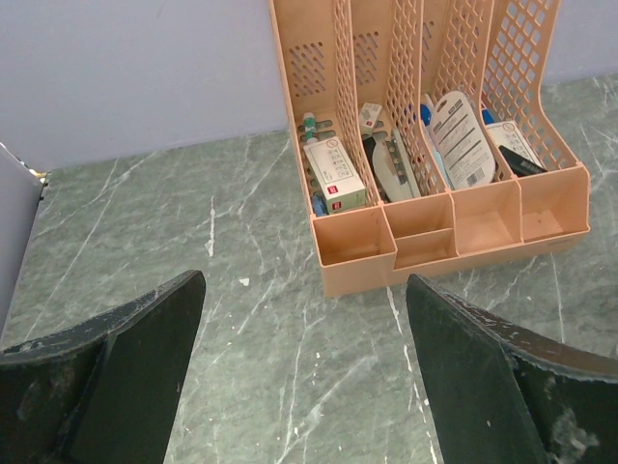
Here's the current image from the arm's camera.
(1) How far is the spot at x=236, y=410 from where the picture was taken? [metres] No need to be exact.
Solution: 0.42 m
(2) Which has the larger distance to the camera, the spot at x=25, y=258 or the orange file organizer at x=425, y=145?
Solution: the spot at x=25, y=258
(3) Which of the spot at x=412, y=28 and the spot at x=200, y=49 is at the front, depth-wise?
Solution: the spot at x=412, y=28
(4) Estimate the camera's range to the marble table at x=193, y=242. [metres] No need to be exact.
Solution: 0.54 m
